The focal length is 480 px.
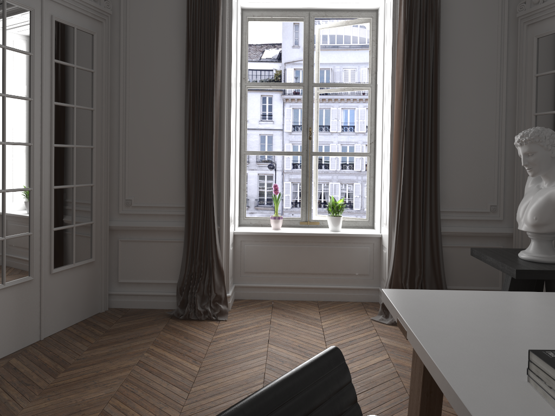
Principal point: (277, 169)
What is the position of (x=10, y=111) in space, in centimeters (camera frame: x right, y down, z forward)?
(-189, -40, 338)

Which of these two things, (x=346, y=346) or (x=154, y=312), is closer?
(x=346, y=346)

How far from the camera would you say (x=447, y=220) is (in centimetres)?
444

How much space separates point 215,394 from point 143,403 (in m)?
0.41

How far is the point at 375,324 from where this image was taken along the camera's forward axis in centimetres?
415

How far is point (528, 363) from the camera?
1.45 m

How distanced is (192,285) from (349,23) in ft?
10.8

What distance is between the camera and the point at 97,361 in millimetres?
3319

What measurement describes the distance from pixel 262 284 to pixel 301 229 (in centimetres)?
68

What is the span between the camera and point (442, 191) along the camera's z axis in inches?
175

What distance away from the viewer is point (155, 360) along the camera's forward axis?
3.35 meters

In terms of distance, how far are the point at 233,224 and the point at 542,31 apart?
10.8 feet

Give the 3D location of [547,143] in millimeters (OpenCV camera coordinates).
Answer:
(1818, -174, 3224)

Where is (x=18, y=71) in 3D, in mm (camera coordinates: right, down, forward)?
(-1862, -704, 3440)

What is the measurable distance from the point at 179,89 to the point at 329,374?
3672 millimetres

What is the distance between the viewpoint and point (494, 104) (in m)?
4.41

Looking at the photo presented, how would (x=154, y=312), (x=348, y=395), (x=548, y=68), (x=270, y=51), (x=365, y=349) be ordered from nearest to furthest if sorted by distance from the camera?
(x=348, y=395), (x=365, y=349), (x=548, y=68), (x=154, y=312), (x=270, y=51)

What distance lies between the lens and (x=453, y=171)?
4434 mm

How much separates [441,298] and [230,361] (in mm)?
1673

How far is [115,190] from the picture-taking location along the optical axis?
4.51 metres

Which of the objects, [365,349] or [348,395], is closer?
[348,395]

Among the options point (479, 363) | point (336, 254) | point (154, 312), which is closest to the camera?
point (479, 363)

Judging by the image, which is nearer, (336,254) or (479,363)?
(479,363)
